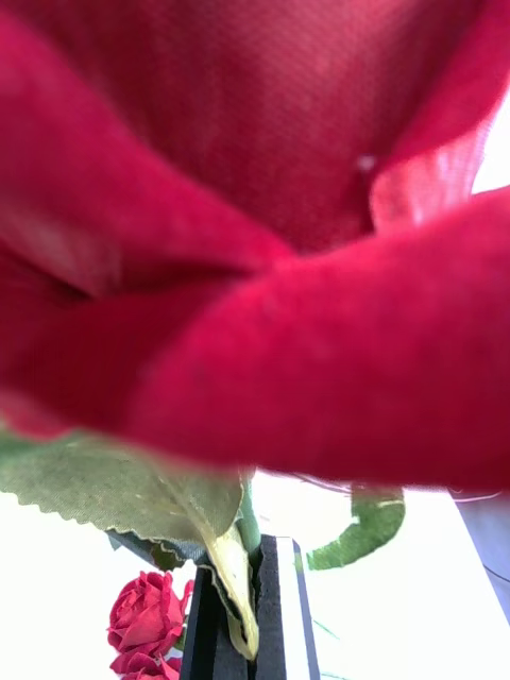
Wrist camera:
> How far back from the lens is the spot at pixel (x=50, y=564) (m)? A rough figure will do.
0.45m from the camera.
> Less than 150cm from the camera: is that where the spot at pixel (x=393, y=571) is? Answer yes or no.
yes
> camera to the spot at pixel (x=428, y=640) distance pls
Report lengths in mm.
Estimated at 514mm.
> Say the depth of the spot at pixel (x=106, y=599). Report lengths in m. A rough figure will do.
It's about 0.43m away.
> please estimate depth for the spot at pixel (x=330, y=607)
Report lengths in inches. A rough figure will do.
About 20in from the camera.
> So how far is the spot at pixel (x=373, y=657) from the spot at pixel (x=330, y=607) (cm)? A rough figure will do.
Close to 7cm.
